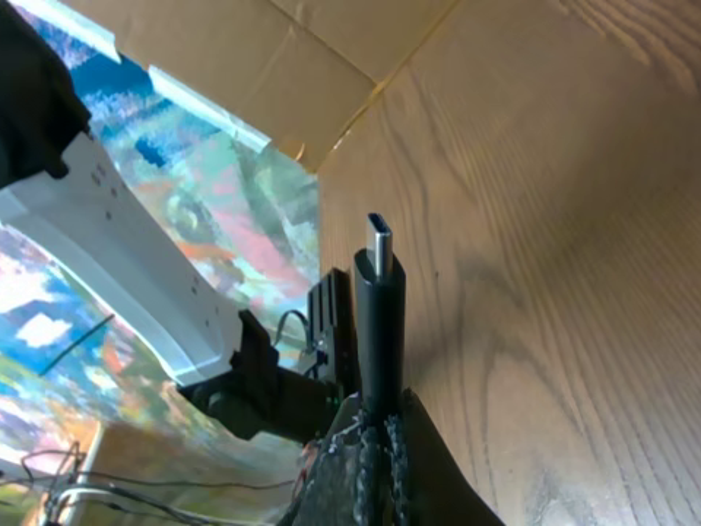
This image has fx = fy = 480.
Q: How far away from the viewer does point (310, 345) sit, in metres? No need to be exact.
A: 0.55
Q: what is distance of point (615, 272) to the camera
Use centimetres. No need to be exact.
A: 31
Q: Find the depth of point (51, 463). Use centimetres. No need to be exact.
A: 148
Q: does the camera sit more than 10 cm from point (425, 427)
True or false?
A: False.
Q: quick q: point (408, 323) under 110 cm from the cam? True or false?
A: True.
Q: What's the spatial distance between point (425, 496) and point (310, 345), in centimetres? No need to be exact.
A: 50
